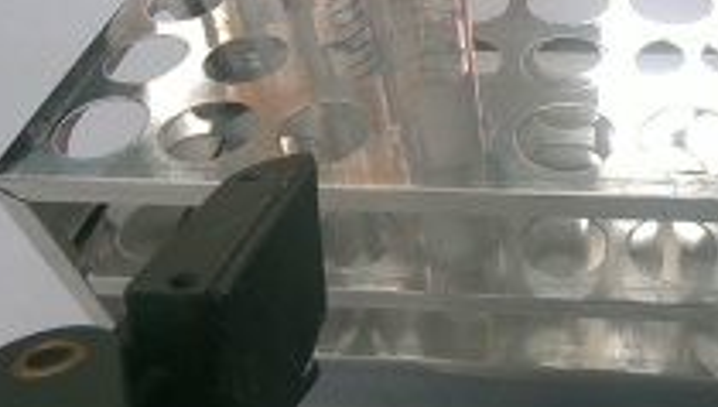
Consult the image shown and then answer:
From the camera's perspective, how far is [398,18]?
0.385ft

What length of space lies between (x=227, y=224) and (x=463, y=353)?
9.4 cm

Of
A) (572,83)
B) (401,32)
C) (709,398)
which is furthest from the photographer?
(709,398)

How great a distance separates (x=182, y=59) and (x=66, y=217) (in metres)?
0.04

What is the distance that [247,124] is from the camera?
0.15 meters

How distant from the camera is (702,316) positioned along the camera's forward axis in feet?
0.45

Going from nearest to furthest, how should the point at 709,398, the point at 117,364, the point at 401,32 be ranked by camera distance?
the point at 117,364 < the point at 401,32 < the point at 709,398

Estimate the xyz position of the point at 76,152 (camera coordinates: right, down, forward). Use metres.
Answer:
(-0.056, -0.010, 0.162)

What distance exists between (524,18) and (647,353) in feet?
0.26

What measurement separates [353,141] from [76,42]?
227mm

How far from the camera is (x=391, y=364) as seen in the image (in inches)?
6.88

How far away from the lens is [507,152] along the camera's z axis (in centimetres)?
13.4

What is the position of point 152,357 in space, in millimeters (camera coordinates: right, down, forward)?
(-20, 15, 77)

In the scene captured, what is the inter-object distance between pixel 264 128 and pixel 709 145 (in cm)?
8.5

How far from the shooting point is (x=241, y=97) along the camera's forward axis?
0.16 meters

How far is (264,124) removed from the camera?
15.2 cm

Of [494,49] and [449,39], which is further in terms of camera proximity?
[494,49]

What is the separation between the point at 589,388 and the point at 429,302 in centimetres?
5.5

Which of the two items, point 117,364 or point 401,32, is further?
point 401,32

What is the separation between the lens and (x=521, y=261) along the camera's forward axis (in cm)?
15.0

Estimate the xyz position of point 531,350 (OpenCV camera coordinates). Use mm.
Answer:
(39, 33, 163)

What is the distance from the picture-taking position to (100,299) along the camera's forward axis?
178mm

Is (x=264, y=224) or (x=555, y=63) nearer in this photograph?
(x=264, y=224)
